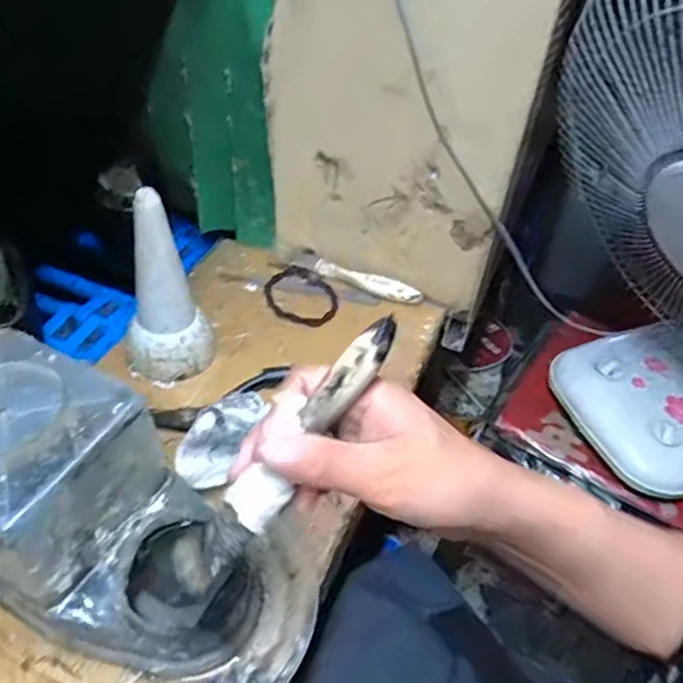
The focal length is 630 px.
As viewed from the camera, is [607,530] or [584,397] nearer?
[607,530]

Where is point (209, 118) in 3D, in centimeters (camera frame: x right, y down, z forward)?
(-11.3, -19.1, 53.7)

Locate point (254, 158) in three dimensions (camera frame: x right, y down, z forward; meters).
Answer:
(-0.076, -0.159, 0.546)

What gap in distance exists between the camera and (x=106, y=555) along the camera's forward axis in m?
0.346

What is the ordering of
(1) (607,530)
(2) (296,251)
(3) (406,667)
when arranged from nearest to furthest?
(1) (607,530) → (3) (406,667) → (2) (296,251)

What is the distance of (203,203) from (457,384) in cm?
52.8

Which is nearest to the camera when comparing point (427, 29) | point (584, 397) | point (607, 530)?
point (607, 530)

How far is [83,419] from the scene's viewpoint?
1.055 ft

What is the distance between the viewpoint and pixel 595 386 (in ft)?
2.270

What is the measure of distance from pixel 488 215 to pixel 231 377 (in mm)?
243

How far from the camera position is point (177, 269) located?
44.9 cm

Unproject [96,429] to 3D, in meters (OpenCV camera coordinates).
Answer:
(-0.124, 0.045, 0.318)

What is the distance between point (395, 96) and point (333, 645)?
0.412m

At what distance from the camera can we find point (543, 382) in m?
0.735

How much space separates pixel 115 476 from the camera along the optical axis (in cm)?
33.3

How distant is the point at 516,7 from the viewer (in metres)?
0.391

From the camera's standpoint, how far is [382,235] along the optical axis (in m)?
0.554

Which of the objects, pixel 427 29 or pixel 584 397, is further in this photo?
pixel 584 397

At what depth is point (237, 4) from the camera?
0.455 meters

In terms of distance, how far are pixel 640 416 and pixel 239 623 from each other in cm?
49.1

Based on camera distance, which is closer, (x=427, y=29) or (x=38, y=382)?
(x=38, y=382)

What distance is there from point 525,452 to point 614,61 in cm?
39.7

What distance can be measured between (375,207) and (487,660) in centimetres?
36.9
